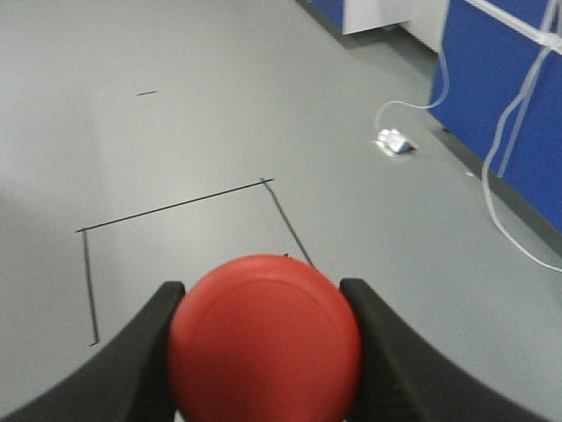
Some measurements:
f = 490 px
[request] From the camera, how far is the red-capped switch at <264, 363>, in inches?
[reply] About 3.6 inches.
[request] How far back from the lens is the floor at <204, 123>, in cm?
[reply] About 190.4 centimetres.
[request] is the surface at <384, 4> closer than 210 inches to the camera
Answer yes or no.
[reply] Yes.
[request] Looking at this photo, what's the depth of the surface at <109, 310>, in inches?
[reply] About 51.7 inches.
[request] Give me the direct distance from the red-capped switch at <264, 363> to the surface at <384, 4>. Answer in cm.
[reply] About 237.3 centimetres.
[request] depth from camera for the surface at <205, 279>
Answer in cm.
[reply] About 10.2 centimetres.
